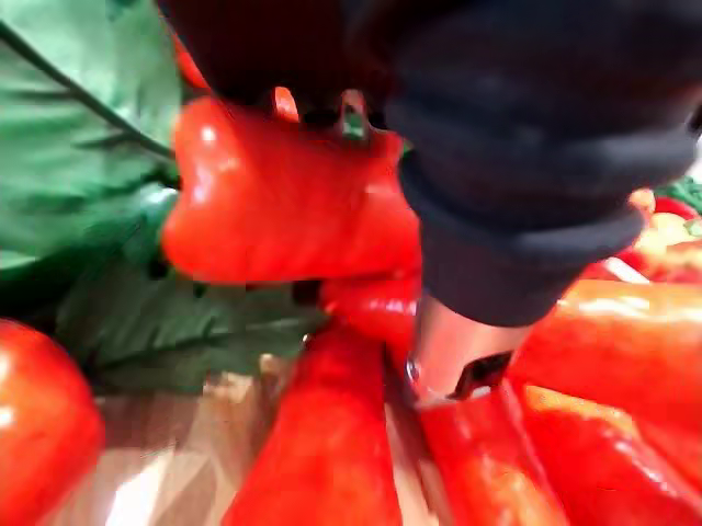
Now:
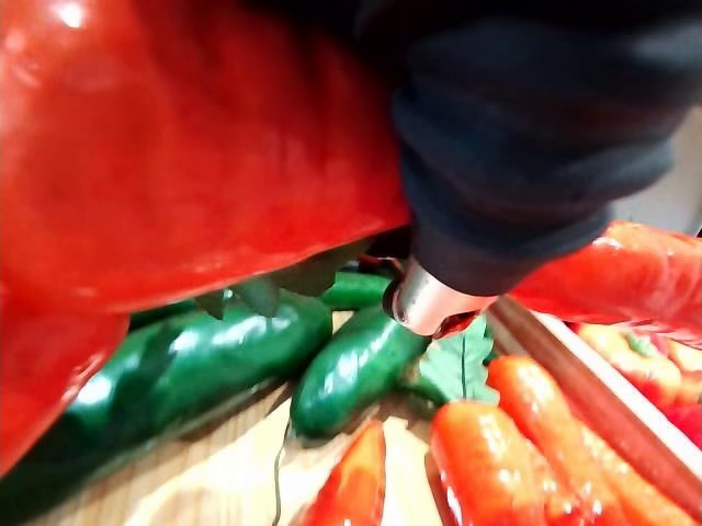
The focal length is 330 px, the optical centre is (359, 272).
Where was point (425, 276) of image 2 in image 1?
moved
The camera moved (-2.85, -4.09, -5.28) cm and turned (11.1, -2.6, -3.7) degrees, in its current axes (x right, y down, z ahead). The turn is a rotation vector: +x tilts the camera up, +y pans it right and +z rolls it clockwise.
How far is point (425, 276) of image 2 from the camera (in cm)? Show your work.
In image 1: it moved, so can't triangulate
Estimated depth ≈ 8.4 cm
